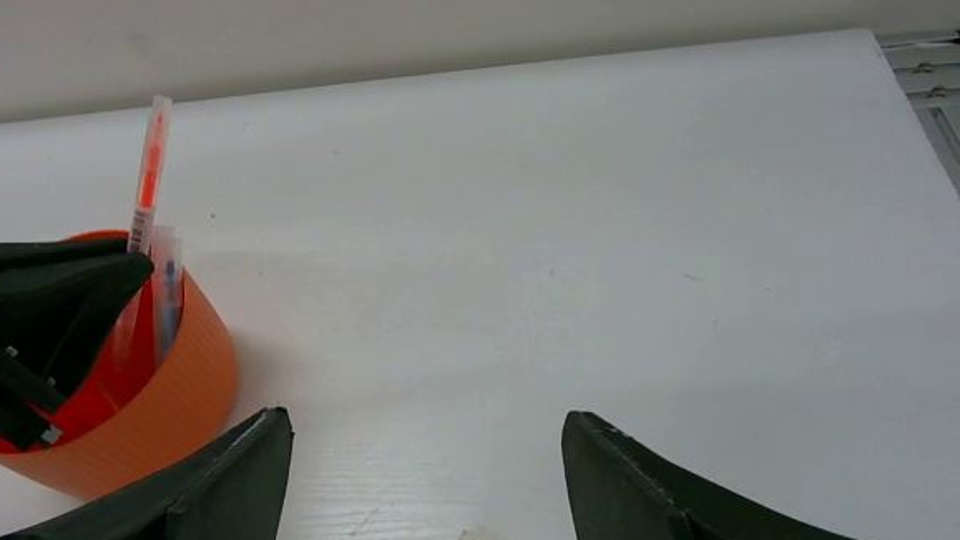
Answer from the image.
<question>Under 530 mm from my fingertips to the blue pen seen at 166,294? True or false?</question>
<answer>true</answer>
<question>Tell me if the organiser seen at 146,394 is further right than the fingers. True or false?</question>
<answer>false</answer>
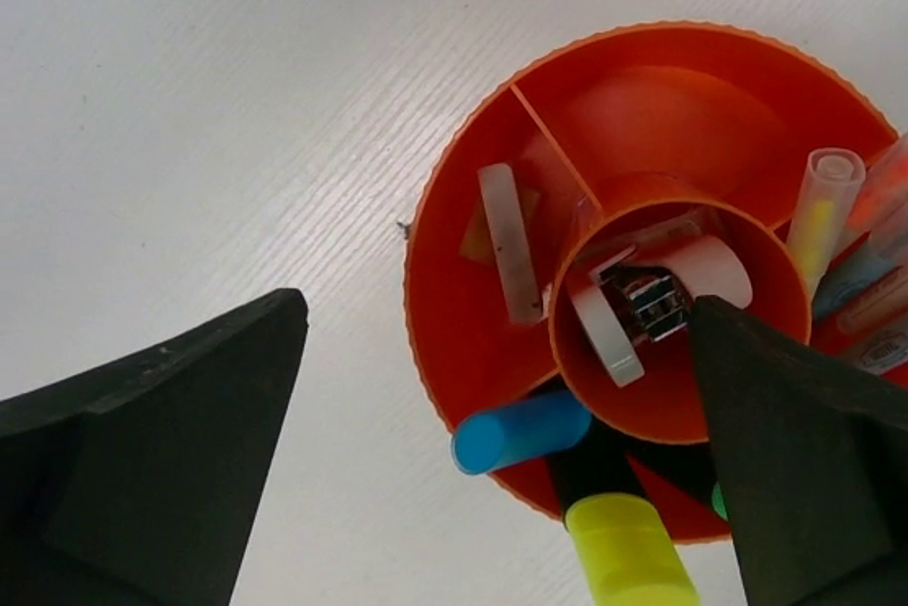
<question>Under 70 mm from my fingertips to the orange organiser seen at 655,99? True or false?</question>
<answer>false</answer>
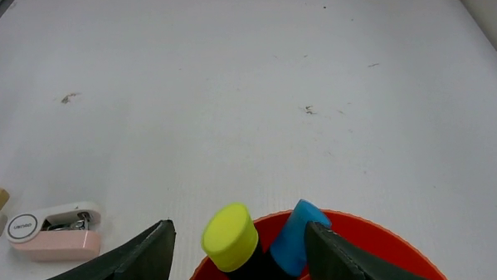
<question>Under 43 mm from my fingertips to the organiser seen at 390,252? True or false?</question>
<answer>false</answer>
